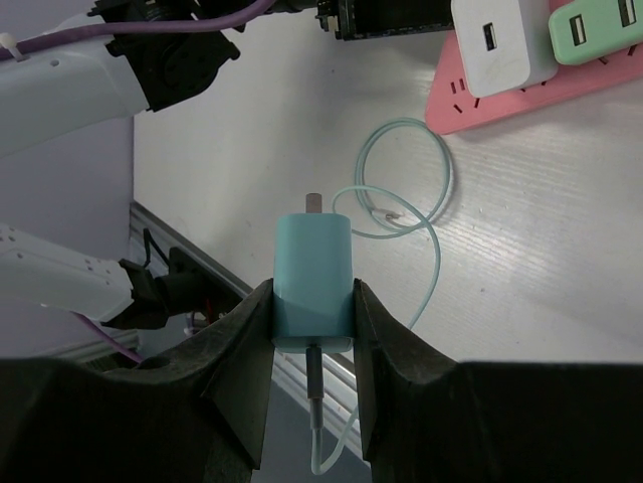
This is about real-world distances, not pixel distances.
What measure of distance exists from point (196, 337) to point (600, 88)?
0.255 metres

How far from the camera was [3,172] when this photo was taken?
0.635 metres

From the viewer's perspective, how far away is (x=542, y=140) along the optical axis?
0.265 metres

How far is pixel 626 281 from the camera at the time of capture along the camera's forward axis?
24.3 cm

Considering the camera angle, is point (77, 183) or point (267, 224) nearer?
point (267, 224)

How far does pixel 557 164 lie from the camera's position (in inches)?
10.26

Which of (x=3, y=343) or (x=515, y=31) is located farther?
(x=3, y=343)

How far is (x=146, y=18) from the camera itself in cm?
27.8

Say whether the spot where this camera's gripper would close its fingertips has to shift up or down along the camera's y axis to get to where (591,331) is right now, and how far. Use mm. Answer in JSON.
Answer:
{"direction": "down", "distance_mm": 43}

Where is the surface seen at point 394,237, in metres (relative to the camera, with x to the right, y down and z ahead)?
(0.059, -0.001, 0.361)

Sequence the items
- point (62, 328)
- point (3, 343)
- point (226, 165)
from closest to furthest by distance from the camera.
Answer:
point (226, 165), point (3, 343), point (62, 328)

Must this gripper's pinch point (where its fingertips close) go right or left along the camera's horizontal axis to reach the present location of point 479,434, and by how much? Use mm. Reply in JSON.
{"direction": "right", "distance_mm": 17}

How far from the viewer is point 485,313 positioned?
0.310m

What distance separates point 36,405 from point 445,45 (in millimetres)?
293

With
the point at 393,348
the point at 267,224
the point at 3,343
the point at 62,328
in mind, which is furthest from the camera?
the point at 62,328

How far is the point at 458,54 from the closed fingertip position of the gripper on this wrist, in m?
0.201

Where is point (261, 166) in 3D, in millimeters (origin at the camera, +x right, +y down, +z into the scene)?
(-83, -89, 484)

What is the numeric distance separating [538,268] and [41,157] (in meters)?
0.762

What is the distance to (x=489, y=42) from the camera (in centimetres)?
19.8

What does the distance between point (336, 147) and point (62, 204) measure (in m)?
0.586

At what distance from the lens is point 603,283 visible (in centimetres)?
25.2

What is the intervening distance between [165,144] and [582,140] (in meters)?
0.607

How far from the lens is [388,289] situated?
37.3cm

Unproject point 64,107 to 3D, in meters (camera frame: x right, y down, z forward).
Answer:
(-0.186, -0.093, 0.274)

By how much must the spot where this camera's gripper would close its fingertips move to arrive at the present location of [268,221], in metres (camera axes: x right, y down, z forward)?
(-0.070, -0.040, 0.340)

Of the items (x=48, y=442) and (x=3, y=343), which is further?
(x=3, y=343)

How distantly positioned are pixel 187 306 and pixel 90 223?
12.99 inches
